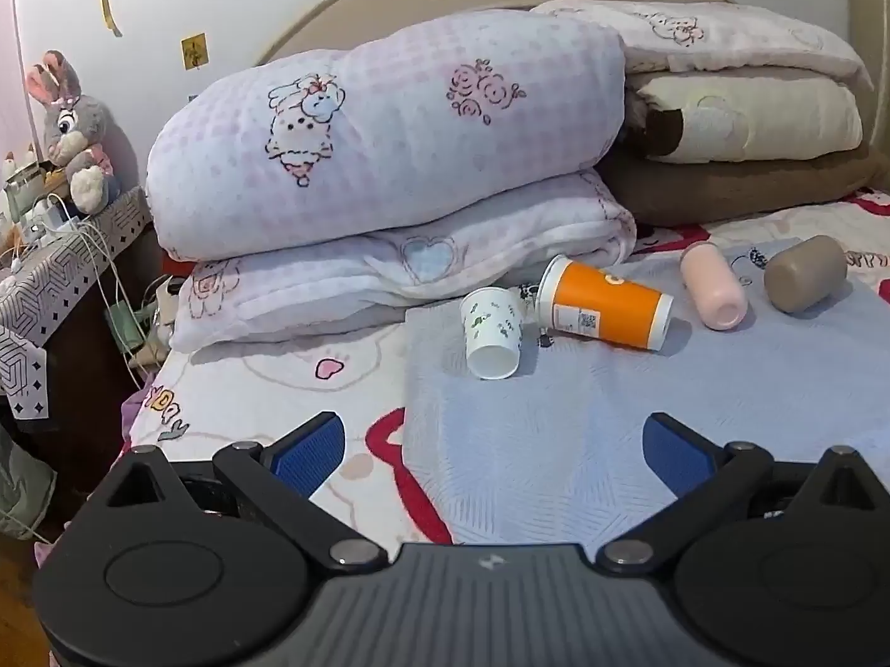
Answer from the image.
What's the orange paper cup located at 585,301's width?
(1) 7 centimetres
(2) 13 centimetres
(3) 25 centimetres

1

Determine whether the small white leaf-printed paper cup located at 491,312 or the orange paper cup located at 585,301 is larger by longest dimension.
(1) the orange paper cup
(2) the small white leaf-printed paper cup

1

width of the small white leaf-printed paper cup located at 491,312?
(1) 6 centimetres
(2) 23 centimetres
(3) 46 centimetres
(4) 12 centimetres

1

